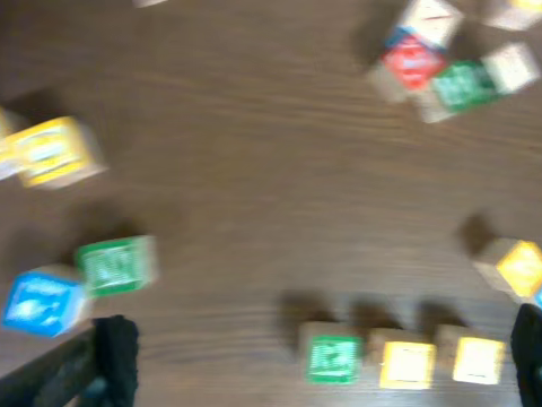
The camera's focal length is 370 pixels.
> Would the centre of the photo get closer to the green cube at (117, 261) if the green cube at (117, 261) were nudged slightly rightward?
Yes.
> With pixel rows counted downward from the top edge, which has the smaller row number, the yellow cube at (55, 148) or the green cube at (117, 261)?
The yellow cube.
